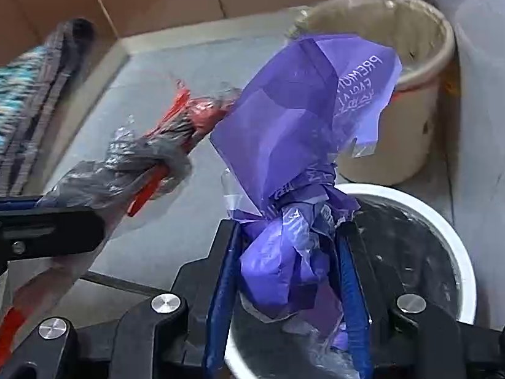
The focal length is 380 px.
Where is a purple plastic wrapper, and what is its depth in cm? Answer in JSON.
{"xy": [321, 94], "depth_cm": 9.4}
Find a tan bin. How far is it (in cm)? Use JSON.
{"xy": [407, 24], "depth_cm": 64.3}
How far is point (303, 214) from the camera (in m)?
0.10
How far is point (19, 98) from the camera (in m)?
0.30
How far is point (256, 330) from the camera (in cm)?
36.5
